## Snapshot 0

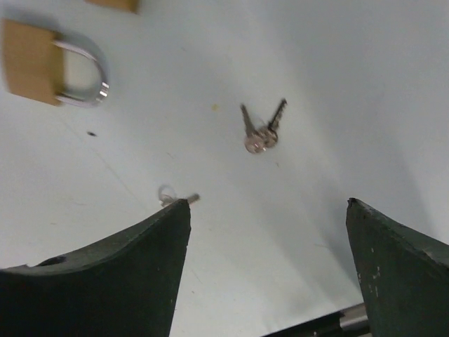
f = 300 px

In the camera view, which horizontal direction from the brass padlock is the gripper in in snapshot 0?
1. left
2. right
2
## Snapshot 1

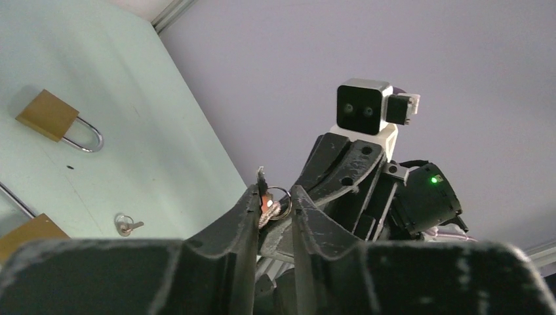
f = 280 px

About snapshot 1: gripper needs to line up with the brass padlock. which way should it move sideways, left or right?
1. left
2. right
1
